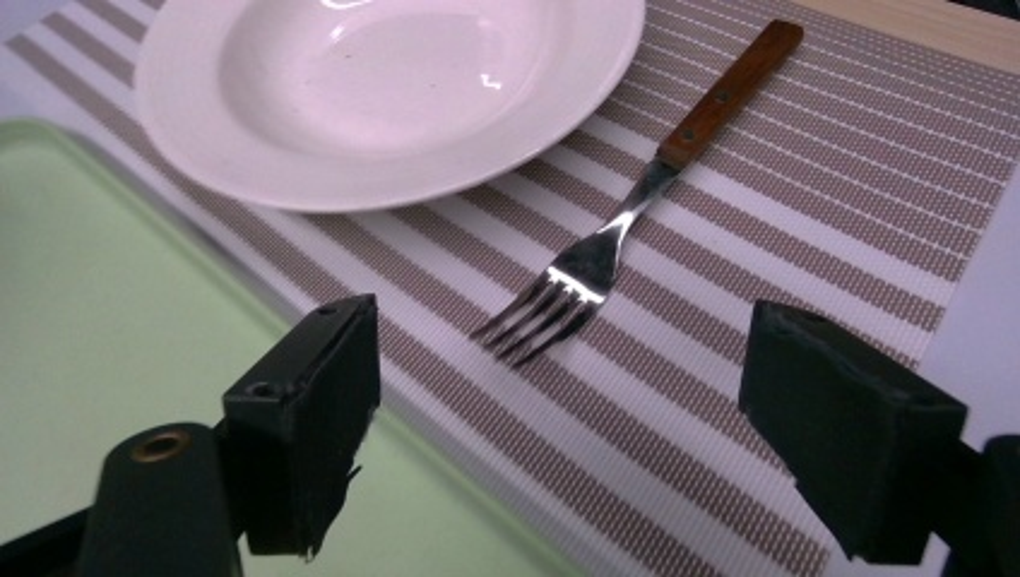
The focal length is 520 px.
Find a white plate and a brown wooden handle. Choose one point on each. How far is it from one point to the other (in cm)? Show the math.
White plate: pixel (328, 104), depth ≈ 23.2 cm
Brown wooden handle: pixel (778, 42), depth ≈ 22.6 cm
Difference in the image plane ≈ 20.0 cm
Depth difference = 23.2 − 22.6 = 0.6 cm
Distance = √(difference in the image plane² + depth difference²) = √(20.0² + 0.6²) = 20.0 cm
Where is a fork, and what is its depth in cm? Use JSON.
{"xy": [561, 299], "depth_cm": 18.4}
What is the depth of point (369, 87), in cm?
23.5
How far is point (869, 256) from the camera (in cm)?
18.2
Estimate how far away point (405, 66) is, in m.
0.239
